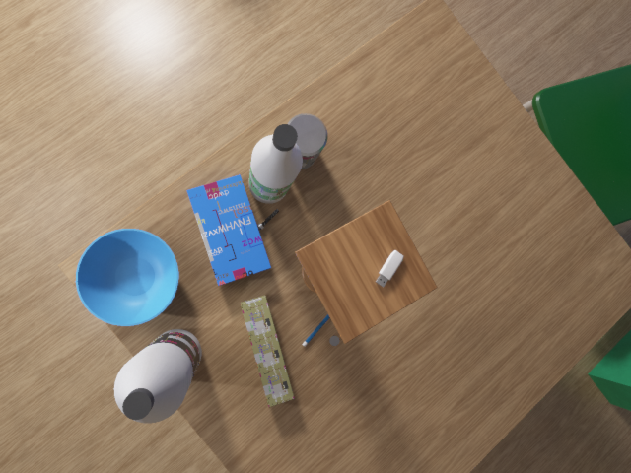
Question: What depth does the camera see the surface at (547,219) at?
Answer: Estimated at 93.6 cm.

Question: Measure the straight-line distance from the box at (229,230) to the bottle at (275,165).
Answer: approx 21.4 cm

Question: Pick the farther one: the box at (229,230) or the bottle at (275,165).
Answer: The box, it's more distant.

